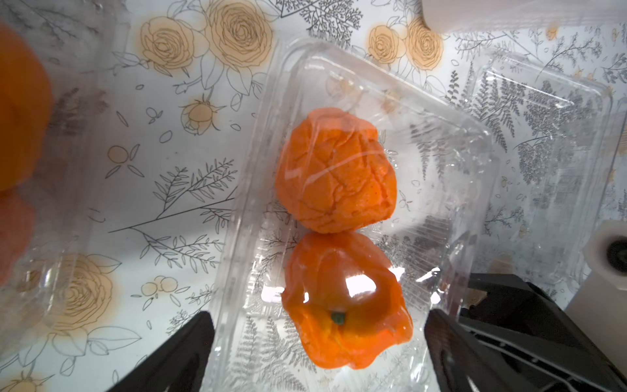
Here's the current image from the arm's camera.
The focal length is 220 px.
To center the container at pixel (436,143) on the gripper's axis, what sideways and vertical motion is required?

You'd move 10.6 cm right and 3.8 cm up.

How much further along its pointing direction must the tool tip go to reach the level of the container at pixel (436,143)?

About 13.2 cm along the axis.

